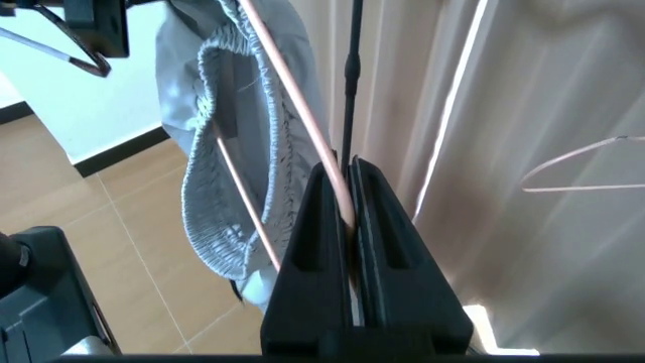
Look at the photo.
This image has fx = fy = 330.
> What depth would a depth sensor at the camera report for the surface at (606, 127) in centimeters? Digits only.
59.0
> the surface at (593, 201) further from lens than the surface at (535, 41)
Yes or no?
yes
> Quick one: the surface at (601, 240) or the surface at (58, 334), which is farther out from the camera?
surface at (601, 240)
> Distance of the surface at (526, 113) from the lens in centimeters? Digits only.
67.3
